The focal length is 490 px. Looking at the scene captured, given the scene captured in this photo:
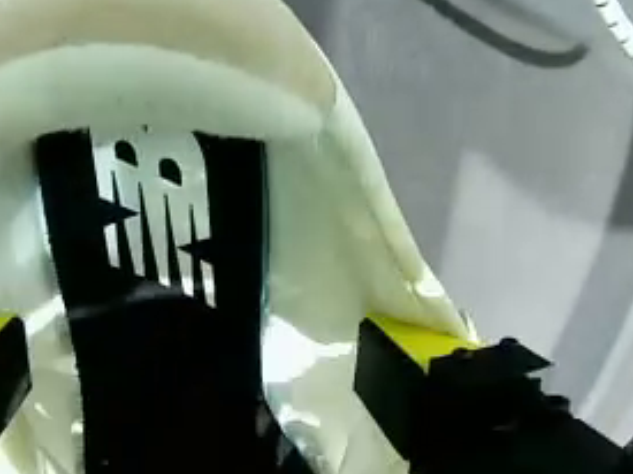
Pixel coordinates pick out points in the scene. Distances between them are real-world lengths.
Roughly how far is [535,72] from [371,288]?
18.3 centimetres

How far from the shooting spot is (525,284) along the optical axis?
26.3 centimetres

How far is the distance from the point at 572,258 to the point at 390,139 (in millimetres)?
167

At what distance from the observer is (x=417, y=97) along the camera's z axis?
0.654 ft

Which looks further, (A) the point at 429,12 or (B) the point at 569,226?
(B) the point at 569,226

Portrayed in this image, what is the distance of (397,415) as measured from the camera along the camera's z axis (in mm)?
95

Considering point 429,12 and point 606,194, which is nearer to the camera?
point 429,12

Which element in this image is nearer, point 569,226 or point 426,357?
point 426,357

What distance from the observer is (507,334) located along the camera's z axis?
0.27 meters

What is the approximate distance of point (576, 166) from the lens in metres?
0.26

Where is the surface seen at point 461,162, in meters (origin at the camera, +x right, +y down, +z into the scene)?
(0.068, -0.032, 0.218)

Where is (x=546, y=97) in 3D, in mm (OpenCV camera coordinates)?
(129, -67, 237)

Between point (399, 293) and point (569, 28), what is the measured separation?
0.731 ft

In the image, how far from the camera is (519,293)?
0.858 ft

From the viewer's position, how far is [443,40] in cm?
19.9

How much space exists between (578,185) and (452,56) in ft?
0.42

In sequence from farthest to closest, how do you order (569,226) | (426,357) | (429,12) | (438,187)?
(569,226)
(438,187)
(429,12)
(426,357)

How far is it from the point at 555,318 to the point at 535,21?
0.18m

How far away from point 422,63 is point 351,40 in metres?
0.04

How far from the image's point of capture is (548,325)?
0.939 ft

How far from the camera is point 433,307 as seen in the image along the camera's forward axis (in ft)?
0.34

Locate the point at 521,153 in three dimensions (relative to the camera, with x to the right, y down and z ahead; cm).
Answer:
(10.8, -3.8, 23.6)

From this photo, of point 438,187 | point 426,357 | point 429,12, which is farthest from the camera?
point 438,187
